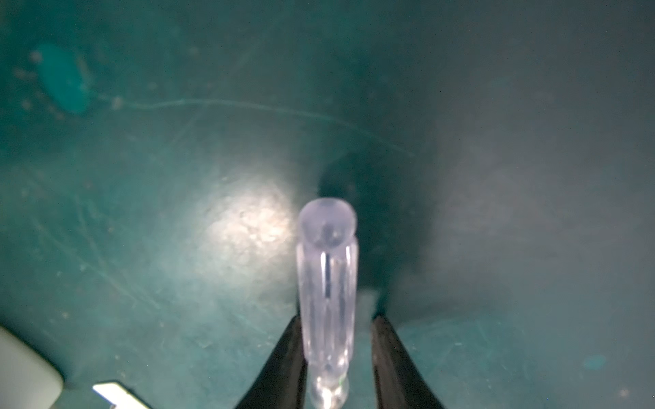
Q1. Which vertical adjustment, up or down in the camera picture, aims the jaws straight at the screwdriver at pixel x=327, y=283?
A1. up

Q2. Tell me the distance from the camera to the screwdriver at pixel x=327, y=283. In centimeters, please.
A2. 8.3 cm

